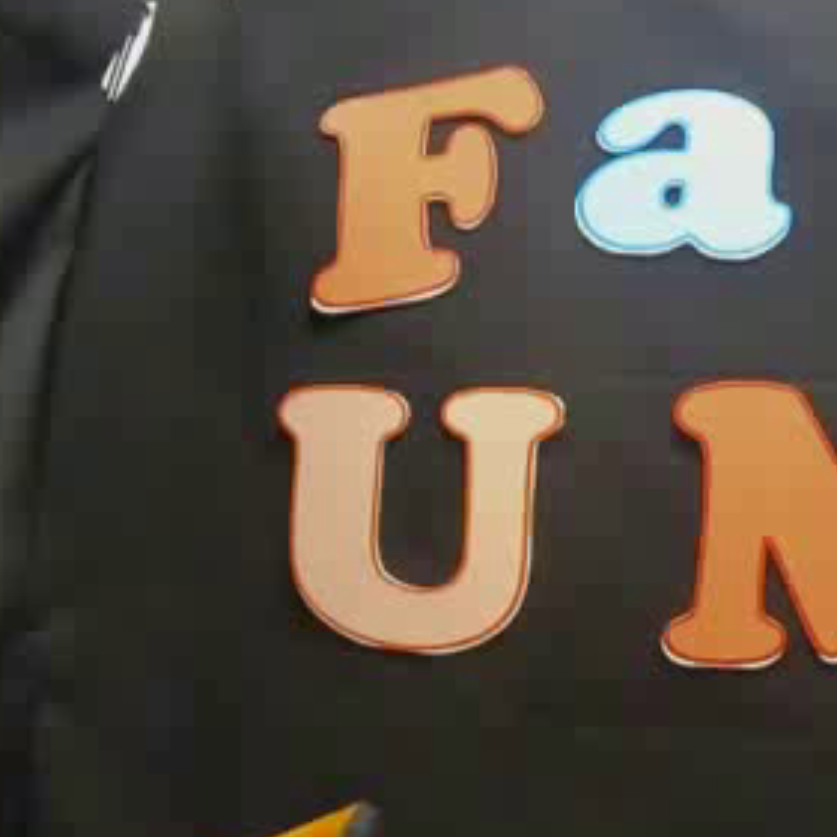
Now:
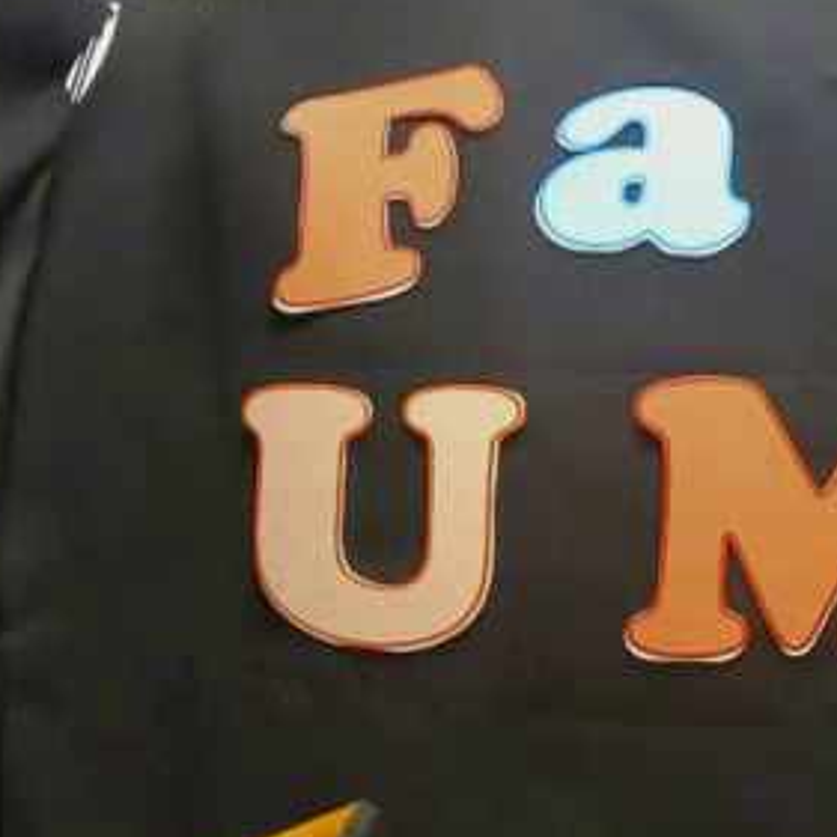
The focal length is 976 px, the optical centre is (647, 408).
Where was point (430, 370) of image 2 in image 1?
[469, 372]
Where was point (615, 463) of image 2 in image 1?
[653, 466]
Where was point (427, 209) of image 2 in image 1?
[466, 211]
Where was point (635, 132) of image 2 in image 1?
[675, 134]
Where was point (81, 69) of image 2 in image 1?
[118, 68]
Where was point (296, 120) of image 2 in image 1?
[334, 120]
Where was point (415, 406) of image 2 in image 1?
[454, 408]
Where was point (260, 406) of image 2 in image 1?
[297, 407]
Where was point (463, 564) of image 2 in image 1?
[500, 567]
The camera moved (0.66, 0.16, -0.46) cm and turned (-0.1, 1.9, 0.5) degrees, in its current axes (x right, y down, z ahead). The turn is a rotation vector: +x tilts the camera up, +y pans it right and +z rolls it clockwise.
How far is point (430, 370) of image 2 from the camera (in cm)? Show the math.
Same point in image 1: (469, 372)
Lens distortion: small
Corrected for the turn = (469, 372) rotated by (0.1, -1.9, -0.5) degrees = (435, 372)
Shift in x = 435 - 430 = 5 px, too small to triangulate
Depth by eye: about 92.0 cm
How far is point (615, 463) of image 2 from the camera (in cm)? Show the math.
Same point in image 1: (653, 466)
Lens distortion: too large to triangulate
Depth by eye: about 87.3 cm
